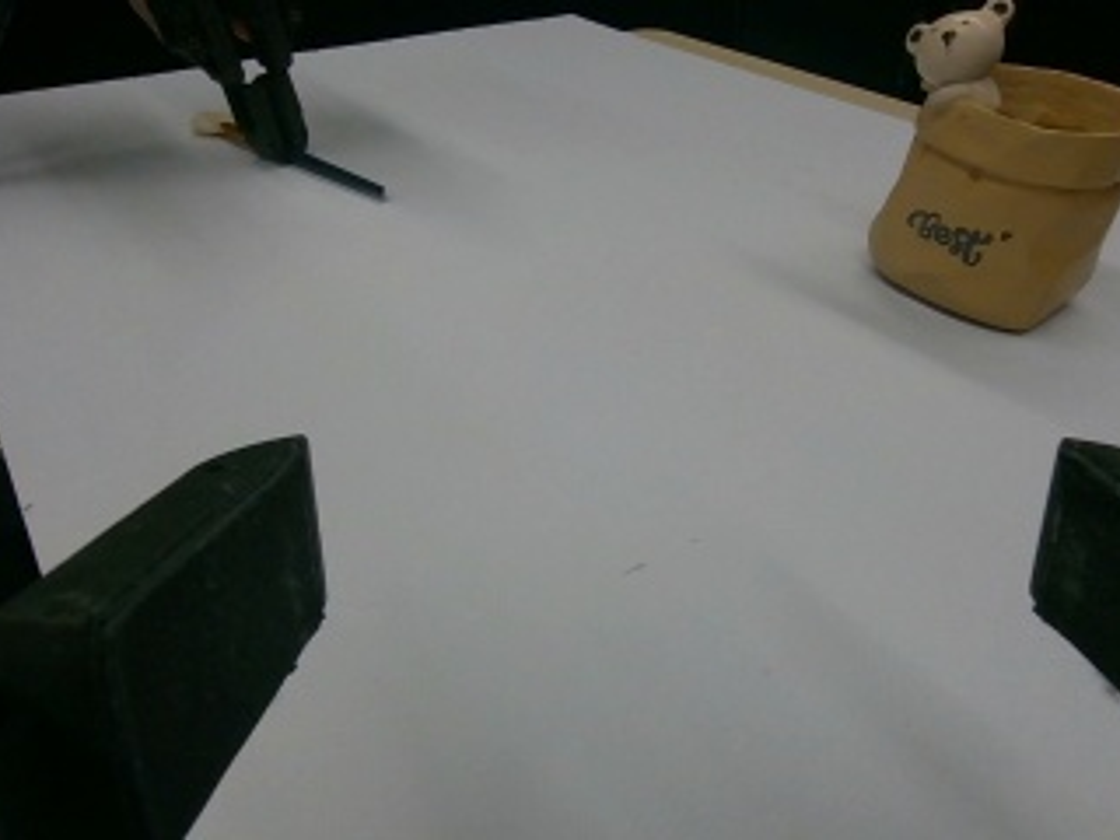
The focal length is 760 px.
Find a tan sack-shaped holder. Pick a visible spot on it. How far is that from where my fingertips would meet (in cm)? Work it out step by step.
Where the fingertips would meet: at (671, 463), depth ≈ 11.2 cm
Tan sack-shaped holder: at (1013, 190), depth ≈ 25.9 cm
Ahead = object depth - fingertip depth = 25.9 - 11.2 = 14.7 cm
Right of the fingertips ≈ 12.9 cm
Down from the fingertips ≈ -8.5 cm
Total distance = sqrt(ahead^2 + right^2 + down^2) = sqrt(14.7^2 + 12.9^2 + (-8.5)^2) = 21.3 cm
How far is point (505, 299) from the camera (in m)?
0.301
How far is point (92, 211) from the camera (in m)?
0.357
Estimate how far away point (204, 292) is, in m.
0.301
